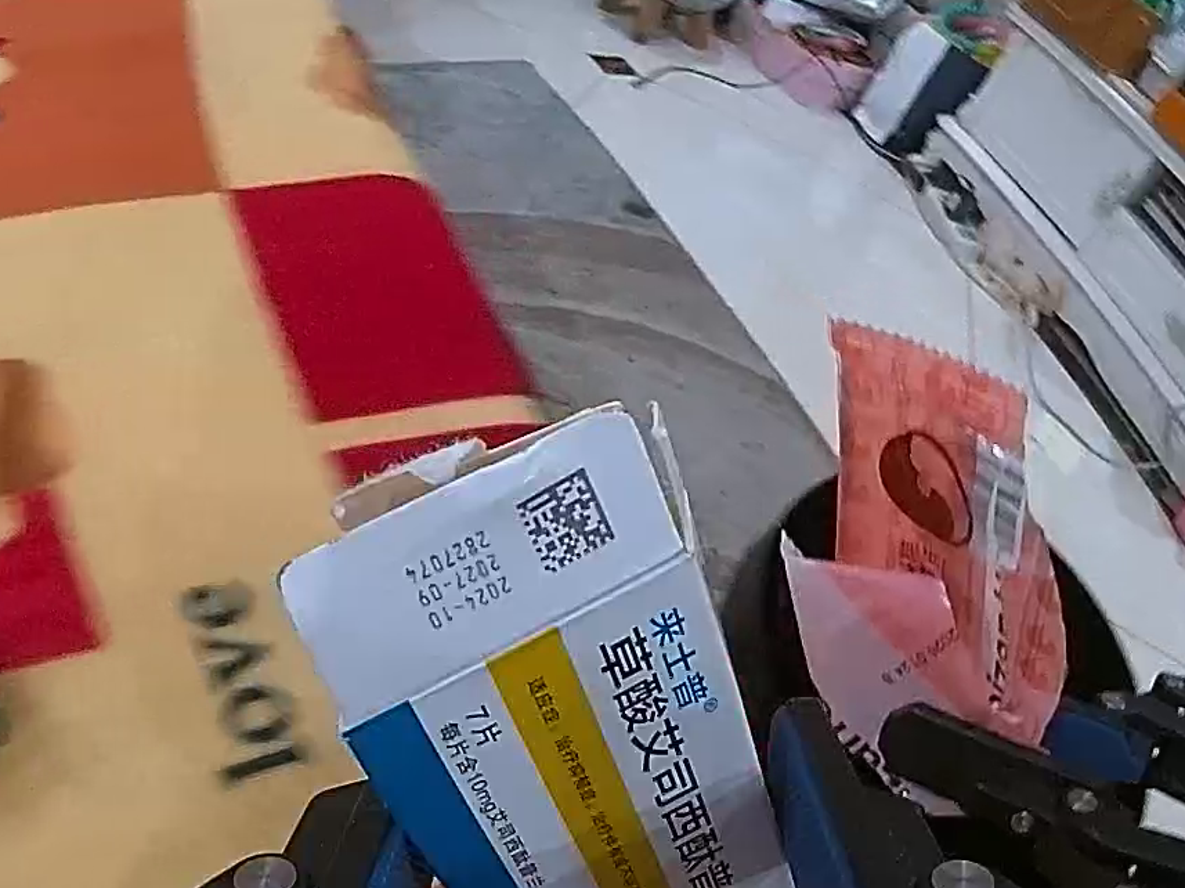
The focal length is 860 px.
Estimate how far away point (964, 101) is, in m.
1.57
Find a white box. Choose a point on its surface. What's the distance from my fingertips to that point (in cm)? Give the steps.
Where the fingertips would meet: pixel (612, 739), depth ≈ 13.1 cm
White box: pixel (512, 639), depth ≈ 8.4 cm
Ahead = object depth - fingertip depth = 8.4 - 13.1 = -4.7 cm
Right of the fingertips ≈ -1.0 cm
Down from the fingertips ≈ -2.3 cm
Distance = √(ahead² + right² + down²) = √((-4.7)² + (-1.0)² + (-2.3)²) = 5.3 cm
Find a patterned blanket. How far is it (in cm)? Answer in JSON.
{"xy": [43, 271], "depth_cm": 24.7}
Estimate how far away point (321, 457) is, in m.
0.25
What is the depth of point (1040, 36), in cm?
130.1
